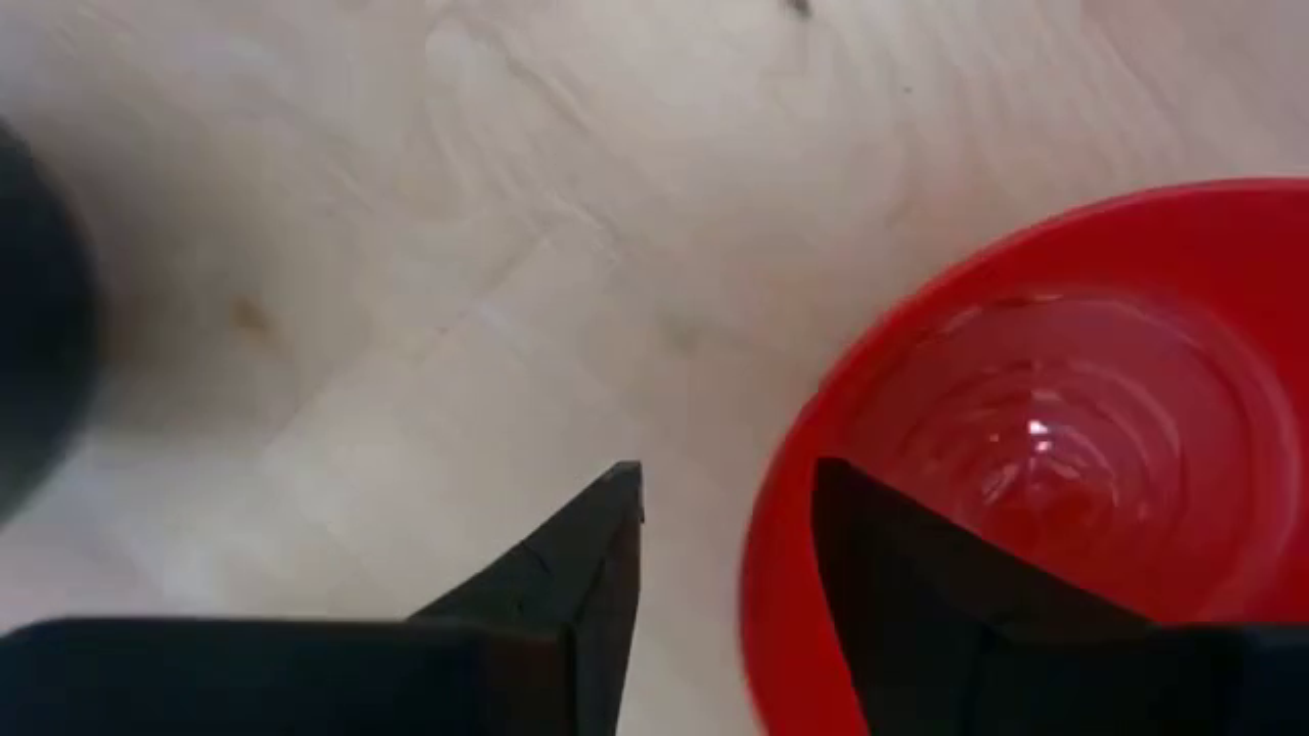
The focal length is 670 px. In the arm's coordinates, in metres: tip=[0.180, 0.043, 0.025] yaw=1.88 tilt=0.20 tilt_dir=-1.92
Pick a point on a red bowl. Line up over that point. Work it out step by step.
Red bowl: pixel (1070, 397)
Spot straight below the gripper: (732, 421)
Error right in the image ≈ 0.067 m
Error up in the image ≈ 0.007 m
Image right, in the arm's axes = (cos(yaw), sin(yaw)) = (cos(1.88), sin(1.88)) = (-0.304, 0.953)
Image up, in the arm's axes = (-sin(yaw), cos(yaw)) = (-0.953, -0.304)
Move = error right · image right + error up · image up = 0.067 · (-0.304, 0.953) + 0.007 · (-0.953, -0.304) = (-0.027, 0.062) m
Target = tip + move = (0.180, 0.043) + (-0.027, 0.062) = (0.153, 0.105) m
Distance to move = √((-0.027)² + 0.062²) = 0.068 m
Lined up before the move (within 0.02 m)? 0.068 ≥ 0.02, so no
